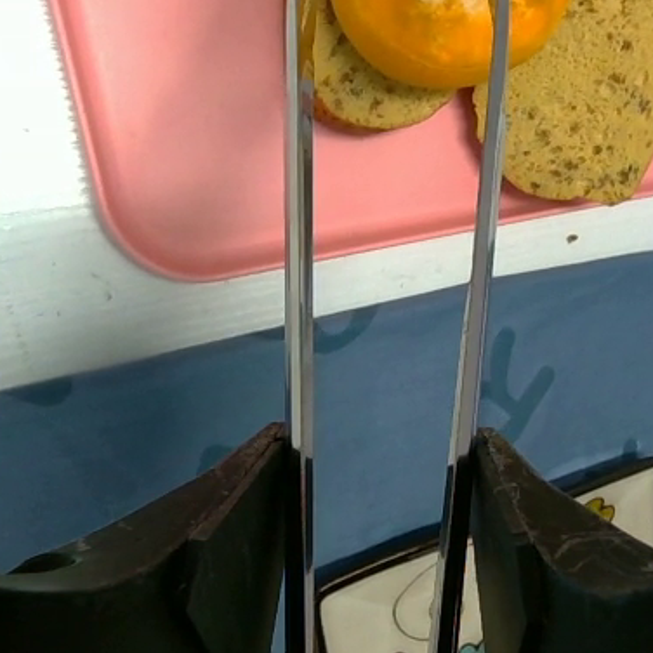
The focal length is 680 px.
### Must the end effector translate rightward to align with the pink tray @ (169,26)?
No

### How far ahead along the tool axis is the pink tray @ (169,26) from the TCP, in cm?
15.6 centimetres.

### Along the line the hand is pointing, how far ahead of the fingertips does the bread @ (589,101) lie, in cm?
Estimated 17.5 centimetres.

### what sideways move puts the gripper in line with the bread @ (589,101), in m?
About 0.078 metres right, I think.

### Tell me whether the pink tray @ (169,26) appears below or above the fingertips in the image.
In the image, the pink tray @ (169,26) is above the fingertips.

